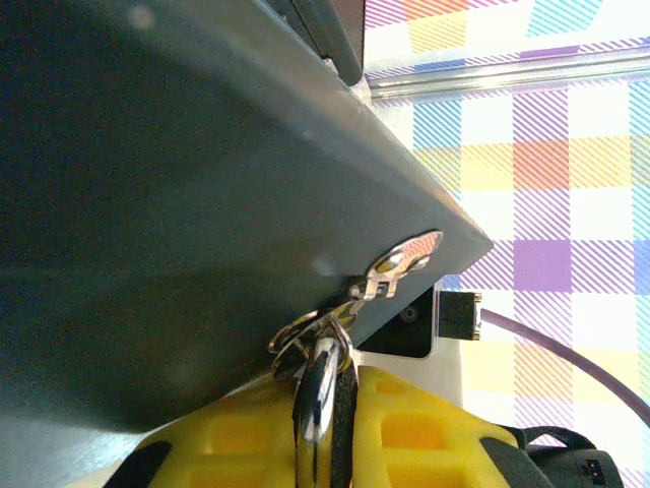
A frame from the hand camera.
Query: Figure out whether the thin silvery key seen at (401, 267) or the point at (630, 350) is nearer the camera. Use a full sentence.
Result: Out of the point at (630, 350) and the thin silvery key seen at (401, 267), closest to the camera is the thin silvery key seen at (401, 267).
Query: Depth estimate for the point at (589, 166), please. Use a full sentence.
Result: The range from the camera to the point at (589, 166) is 666 mm.
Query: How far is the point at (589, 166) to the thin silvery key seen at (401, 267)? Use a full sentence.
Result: A straight line from the point at (589, 166) to the thin silvery key seen at (401, 267) would be 736 mm long.
